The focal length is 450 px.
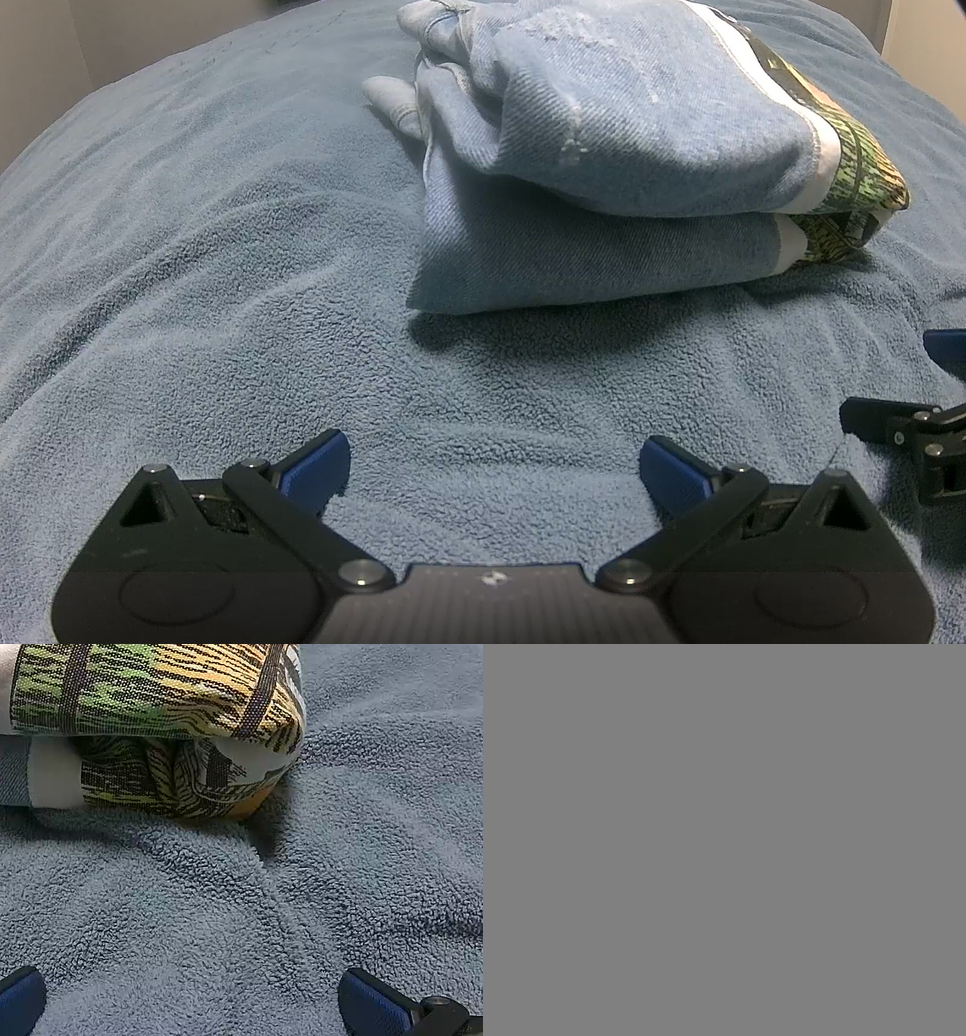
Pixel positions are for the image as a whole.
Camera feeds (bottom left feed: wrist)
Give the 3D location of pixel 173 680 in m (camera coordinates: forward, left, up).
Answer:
(0.142, 0.021, 0.053)

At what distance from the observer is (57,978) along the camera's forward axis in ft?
0.47

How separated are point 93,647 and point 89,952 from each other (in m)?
0.11

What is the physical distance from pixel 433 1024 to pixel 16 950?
0.14 meters

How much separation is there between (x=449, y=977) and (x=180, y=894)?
10.0 cm

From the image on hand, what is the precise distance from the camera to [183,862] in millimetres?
167

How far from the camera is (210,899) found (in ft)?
0.53

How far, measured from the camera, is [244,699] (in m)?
0.14

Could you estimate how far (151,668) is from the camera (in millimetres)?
143

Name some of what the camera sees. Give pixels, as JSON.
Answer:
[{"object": "blanket", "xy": [463, 746]}]

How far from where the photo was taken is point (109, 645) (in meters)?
0.14

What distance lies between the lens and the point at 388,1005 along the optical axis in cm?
10.0

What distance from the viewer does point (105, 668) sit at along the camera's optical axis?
143mm

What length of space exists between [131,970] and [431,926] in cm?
10.6

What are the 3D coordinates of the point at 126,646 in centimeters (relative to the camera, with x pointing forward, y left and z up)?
(14.4, 3.8, 6.8)
